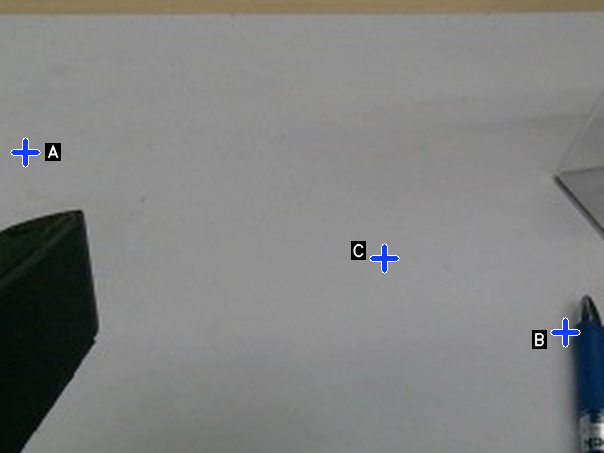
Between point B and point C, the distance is 7.8 centimeters.
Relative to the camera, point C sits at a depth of 22.8 centimeters.
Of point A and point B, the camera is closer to point B.
